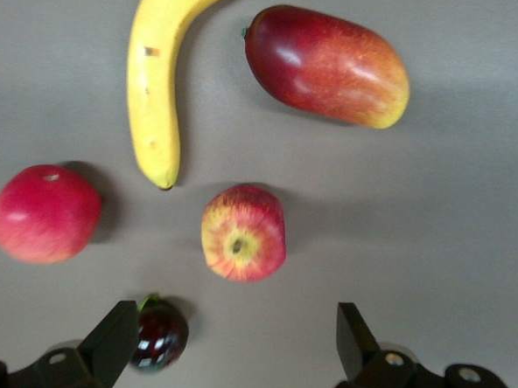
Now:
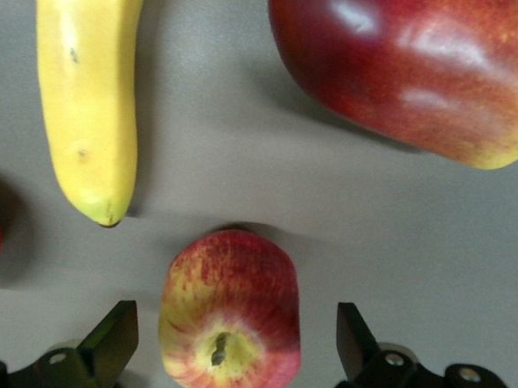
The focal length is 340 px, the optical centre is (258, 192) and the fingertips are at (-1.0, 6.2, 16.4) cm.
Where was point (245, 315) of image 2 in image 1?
[249, 221]
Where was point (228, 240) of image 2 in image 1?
[238, 188]
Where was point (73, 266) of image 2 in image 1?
[143, 223]
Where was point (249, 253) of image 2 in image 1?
[250, 192]
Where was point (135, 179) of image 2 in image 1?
[179, 160]
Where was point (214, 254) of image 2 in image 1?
[230, 194]
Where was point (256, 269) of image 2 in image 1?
[254, 198]
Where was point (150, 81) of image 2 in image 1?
[184, 101]
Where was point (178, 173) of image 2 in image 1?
[205, 154]
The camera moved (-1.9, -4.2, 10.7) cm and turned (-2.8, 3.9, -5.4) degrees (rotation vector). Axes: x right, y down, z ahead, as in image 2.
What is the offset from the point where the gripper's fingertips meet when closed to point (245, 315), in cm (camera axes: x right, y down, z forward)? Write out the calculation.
Match in image 1: (249, 221)
Lens distortion: small
With the camera's turn undone = (249, 221) rotated by (2.8, -3.9, 5.4) degrees = (224, 202)
Shift in y = 202 − 315 = -113 px
Pixels from centre = 202 − 192 = 10 px
Depth = (focal length × move down − pixels from centre × move ahead) ÷ shift = (340 × (-4.2) − 10 × 10.7) ÷ (-113) = (-1428 − 107) ÷ (-113) = -1535 ÷ (-113) = 13.6 cm
Right of the camera = (x − centre x) × depth ÷ focal length = (245 − 258) × 13.6 ÷ 340 = -0.5 cm
Down from the camera = (y − centre y) × depth ÷ focal length = (315 − 192) × 13.6 ÷ 340 = 4.9 cm
From the fingertips = (right, down, depth) − fingertips = (-0.5, 4.9, 13.6) − (-1.0, 6.2, 16.4) = (0.5, -1.3, -2.8) cm
Between the fingers? maybe
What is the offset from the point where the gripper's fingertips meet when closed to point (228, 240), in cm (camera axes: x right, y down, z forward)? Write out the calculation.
Match in image 1: (238, 188)
Lens distortion: small
With the camera's turn undone = (238, 188) rotated by (2.8, -3.9, 5.4) degrees = (216, 168)
Shift in y = 168 − 240 = -72 px
Pixels from centre = 168 − 192 = -24 px
Depth = (focal length × move down − pixels from centre × move ahead) ÷ shift = (340 × (-4.2) − (-24) × 10.7) ÷ (-72) = (-1428 − (-256.8)) ÷ (-72) = -1171.2 ÷ (-72) = 16.3 cm
Right of the camera = (x − centre x) × depth ÷ focal length = (228 − 258) × 16.3 ÷ 340 = -1.4 cm
Down from the camera = (y − centre y) × depth ÷ focal length = (240 − 192) × 16.3 ÷ 340 = 2.3 cm
From the fingertips = (right, down, depth) − fingertips = (-1.4, 2.3, 16.3) − (-1.0, 6.2, 16.4) = (-0.4, -3.9, -0.1) cm
Between the fingers? no
